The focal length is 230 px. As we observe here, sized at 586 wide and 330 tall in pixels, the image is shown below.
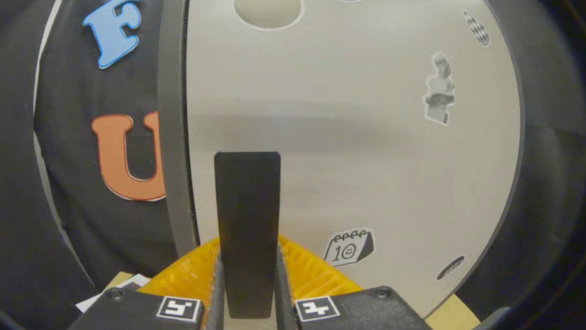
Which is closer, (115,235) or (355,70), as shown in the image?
(355,70)

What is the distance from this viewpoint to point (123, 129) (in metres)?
0.544

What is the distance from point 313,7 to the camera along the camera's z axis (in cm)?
12.7

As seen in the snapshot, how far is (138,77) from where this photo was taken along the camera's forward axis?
0.526m

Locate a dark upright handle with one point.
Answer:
(247,223)

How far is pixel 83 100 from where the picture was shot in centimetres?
49.0

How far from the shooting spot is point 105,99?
513mm

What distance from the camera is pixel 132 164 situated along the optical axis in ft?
1.858

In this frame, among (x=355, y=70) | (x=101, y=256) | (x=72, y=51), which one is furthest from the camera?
(x=101, y=256)

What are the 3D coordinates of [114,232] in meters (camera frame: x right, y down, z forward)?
(-0.587, 0.279, 0.585)

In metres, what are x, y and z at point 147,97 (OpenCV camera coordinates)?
(-0.408, -0.223, 0.543)

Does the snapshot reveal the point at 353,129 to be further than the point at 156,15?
No

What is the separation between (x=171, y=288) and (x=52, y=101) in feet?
2.951

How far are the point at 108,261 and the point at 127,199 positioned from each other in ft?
1.160

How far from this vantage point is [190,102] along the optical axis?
12.7 centimetres

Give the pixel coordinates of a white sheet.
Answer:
[87, 304]

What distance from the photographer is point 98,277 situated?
1.996ft

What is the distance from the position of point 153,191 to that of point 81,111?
1.330 feet

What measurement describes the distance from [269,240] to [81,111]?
79.2 centimetres
